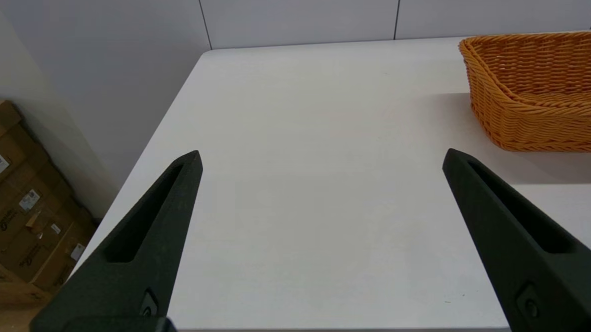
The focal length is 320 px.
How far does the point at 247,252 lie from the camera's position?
12.70 inches

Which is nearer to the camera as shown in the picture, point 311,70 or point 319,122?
point 319,122

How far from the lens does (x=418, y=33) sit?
2.228 ft

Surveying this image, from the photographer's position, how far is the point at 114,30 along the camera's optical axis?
2.187 feet

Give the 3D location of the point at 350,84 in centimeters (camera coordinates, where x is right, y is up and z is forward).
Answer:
(9.5, 14.0, 55.7)

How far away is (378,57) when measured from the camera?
0.632 m

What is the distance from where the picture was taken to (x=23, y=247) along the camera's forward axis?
0.864m

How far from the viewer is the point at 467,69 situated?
439 millimetres

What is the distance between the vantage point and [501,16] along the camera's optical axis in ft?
2.154

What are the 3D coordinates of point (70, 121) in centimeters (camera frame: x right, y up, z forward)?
(-57.3, 11.3, 83.4)

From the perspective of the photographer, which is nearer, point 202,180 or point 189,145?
point 202,180

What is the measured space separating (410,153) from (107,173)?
88.1 cm

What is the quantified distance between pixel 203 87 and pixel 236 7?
7.43 inches

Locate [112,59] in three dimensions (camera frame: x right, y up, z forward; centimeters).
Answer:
(-39.6, 23.1, 70.8)

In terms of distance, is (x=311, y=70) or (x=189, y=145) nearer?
(x=189, y=145)

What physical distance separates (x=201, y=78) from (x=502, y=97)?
18.98 inches

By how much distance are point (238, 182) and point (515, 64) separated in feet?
1.440

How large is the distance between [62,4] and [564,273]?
83.1 cm

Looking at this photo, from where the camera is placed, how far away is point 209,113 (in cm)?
51.4

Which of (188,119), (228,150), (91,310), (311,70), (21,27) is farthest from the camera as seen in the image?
(21,27)

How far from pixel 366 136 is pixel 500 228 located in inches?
14.57

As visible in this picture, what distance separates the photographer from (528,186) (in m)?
0.361

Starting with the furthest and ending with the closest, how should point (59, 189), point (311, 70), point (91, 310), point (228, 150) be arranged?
point (59, 189)
point (311, 70)
point (228, 150)
point (91, 310)
